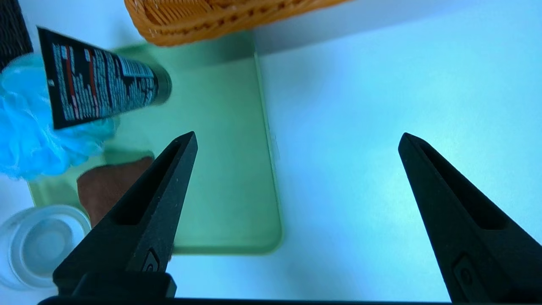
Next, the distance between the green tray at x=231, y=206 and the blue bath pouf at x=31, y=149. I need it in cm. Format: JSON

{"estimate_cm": 21.9}

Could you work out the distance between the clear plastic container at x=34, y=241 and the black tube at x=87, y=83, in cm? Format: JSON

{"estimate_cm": 24.2}

